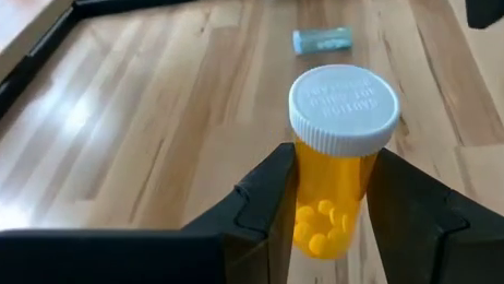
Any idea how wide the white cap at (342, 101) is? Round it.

1 inch

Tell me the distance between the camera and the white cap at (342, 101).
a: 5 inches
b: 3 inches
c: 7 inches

b

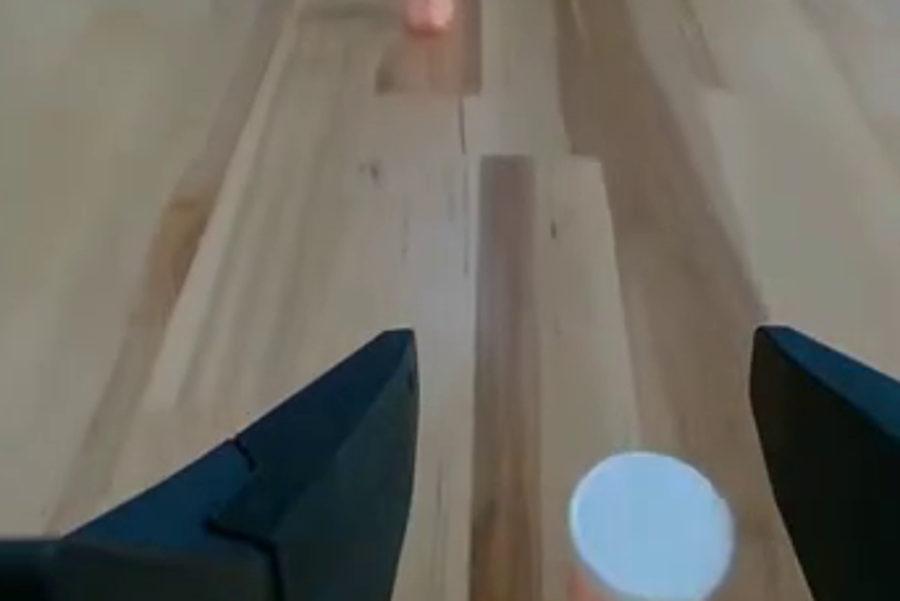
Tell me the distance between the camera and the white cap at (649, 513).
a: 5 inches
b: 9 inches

a

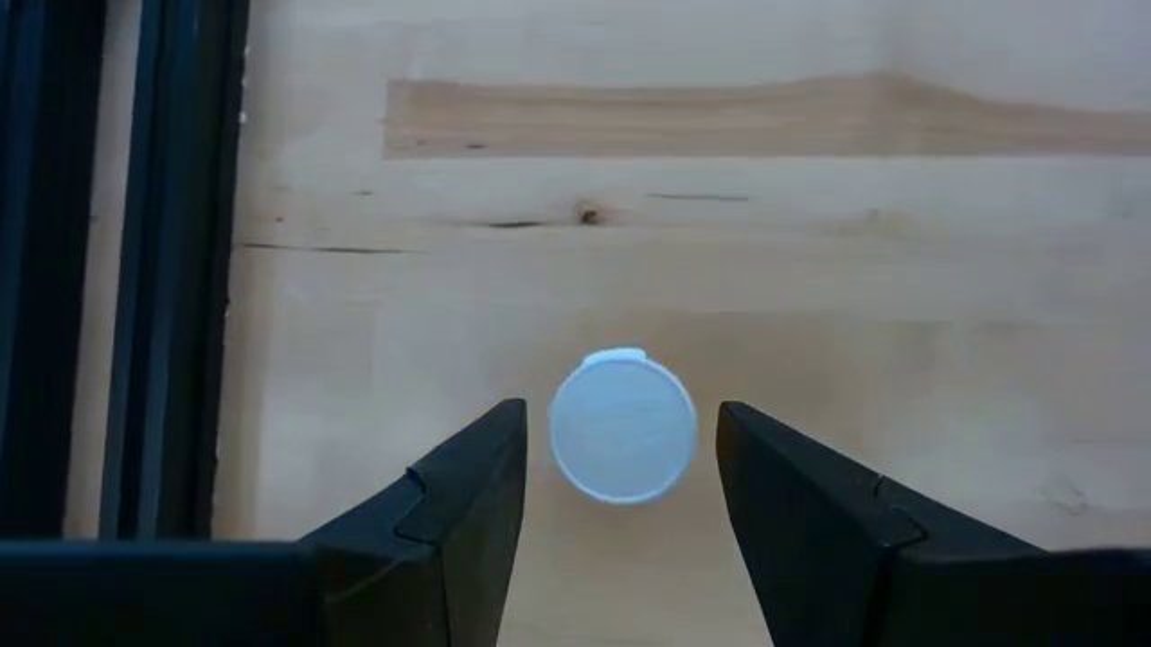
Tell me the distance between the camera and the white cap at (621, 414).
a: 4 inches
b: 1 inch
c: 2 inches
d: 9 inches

a

